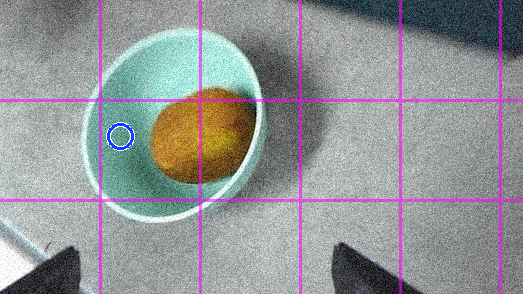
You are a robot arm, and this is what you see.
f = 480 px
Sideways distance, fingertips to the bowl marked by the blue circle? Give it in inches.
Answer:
Left: 2.3 in
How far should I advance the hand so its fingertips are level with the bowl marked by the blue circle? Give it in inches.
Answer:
8.1 in
